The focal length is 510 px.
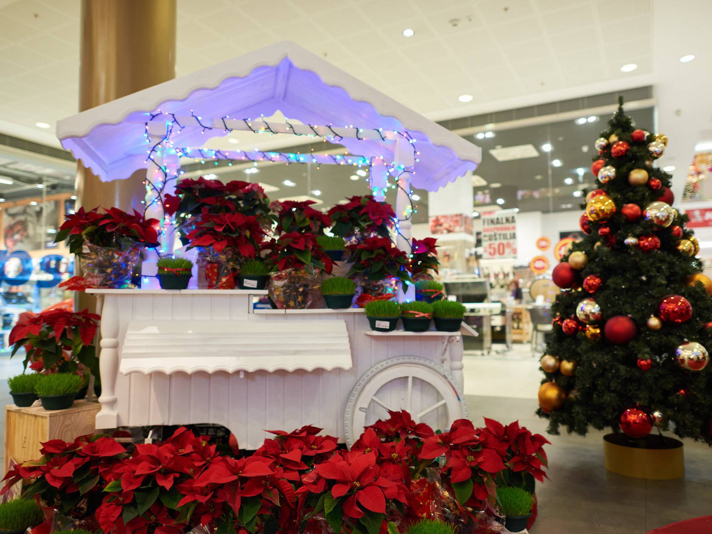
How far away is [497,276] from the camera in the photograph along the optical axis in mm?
7752

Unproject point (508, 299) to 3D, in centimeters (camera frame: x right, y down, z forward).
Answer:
(231, 49, 765)

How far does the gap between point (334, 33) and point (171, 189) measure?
377cm

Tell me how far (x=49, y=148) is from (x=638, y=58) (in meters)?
9.85

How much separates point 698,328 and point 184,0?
5101 mm

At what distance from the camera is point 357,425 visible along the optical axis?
214 cm

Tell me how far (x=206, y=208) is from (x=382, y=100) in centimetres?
91

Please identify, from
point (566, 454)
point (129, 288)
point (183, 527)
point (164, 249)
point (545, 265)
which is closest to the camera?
point (183, 527)

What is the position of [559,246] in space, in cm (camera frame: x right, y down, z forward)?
(292, -29, 724)

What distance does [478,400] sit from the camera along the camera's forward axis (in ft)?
15.6

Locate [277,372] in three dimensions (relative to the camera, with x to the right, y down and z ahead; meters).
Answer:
(-0.33, 0.45, 2.18)

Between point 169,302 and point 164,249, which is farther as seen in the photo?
point 164,249

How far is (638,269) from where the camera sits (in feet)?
8.88

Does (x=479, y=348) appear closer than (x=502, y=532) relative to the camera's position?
No

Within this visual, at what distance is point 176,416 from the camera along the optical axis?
2135 mm

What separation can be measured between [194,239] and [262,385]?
686 millimetres

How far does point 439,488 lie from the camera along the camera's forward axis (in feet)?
5.56

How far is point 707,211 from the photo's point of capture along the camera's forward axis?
10.9 meters

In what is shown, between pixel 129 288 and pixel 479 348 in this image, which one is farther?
pixel 479 348

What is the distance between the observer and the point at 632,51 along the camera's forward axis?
19.3 feet

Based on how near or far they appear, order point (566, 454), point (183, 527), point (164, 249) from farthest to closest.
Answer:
point (566, 454) > point (164, 249) > point (183, 527)

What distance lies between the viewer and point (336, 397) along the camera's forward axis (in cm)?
223

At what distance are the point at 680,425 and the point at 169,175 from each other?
2863 mm
